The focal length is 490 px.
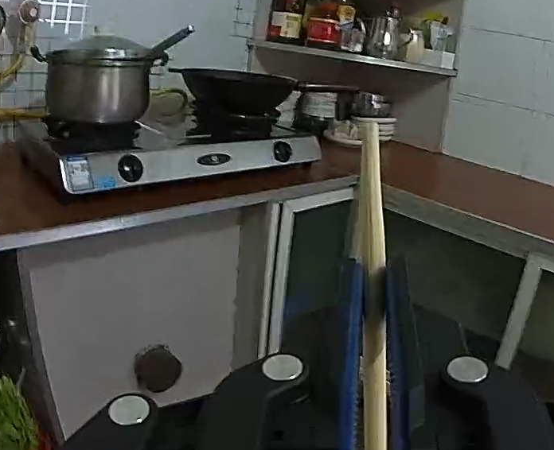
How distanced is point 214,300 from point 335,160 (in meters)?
0.560

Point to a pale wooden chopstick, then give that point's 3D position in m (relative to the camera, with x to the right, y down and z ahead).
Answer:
(373, 443), at (0.022, 0.057, 0.117)

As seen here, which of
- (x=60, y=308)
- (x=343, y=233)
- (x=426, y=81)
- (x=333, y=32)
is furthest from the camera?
(x=426, y=81)

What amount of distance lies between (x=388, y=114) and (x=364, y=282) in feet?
5.886

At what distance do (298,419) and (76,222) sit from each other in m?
0.807

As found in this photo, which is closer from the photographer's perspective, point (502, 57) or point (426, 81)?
point (502, 57)

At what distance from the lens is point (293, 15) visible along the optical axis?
158.0 cm

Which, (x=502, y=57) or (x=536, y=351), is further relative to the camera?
(x=502, y=57)

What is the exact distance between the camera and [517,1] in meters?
1.407

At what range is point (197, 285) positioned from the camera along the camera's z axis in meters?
1.153

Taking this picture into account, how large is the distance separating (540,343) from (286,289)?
2.192 ft

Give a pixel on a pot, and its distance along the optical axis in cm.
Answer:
(99, 85), 93.6 cm

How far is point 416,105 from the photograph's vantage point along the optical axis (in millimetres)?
1781

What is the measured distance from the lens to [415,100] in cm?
177.8

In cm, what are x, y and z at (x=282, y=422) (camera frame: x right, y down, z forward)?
(0.0, 3.4, 8.0)

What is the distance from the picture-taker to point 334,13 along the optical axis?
154.5 cm

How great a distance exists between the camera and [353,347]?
0.305ft

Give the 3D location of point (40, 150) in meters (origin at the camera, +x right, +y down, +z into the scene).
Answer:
(-0.496, -0.134, 0.928)

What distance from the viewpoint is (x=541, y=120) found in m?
1.446
